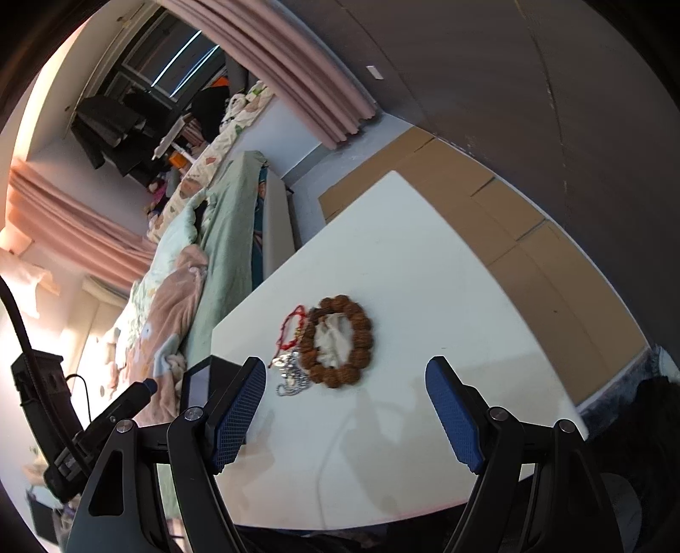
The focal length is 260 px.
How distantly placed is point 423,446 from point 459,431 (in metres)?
0.111

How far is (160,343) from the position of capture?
51.9 centimetres

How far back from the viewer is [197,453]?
5.6cm

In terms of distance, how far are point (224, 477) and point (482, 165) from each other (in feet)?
3.607

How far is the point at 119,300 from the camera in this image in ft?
6.054

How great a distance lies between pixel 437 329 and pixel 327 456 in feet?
0.492

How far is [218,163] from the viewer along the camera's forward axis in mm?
1466

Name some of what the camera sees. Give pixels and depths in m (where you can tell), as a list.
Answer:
- silver chain (291, 379)
- dark open box (199, 379): 0.357 m
- brown bead bracelet (338, 339)
- red cord bracelet (291, 326)
- white table (425, 255): 0.238 m

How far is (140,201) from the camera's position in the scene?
1855mm

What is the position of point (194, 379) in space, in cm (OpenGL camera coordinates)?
(-24.0, -13.8, -35.5)

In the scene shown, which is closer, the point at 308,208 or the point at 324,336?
the point at 324,336

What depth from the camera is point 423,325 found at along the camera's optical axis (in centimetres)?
21.0

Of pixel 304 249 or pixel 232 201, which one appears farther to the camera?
pixel 232 201

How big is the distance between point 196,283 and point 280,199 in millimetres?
840

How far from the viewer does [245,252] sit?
762mm

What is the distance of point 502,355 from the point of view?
155mm

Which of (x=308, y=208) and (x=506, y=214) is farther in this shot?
(x=308, y=208)

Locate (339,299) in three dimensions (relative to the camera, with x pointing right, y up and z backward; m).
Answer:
(-0.004, -0.007, -0.266)
